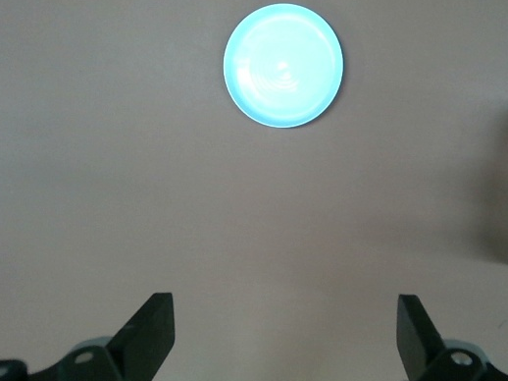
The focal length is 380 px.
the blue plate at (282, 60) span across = 18.4 centimeters
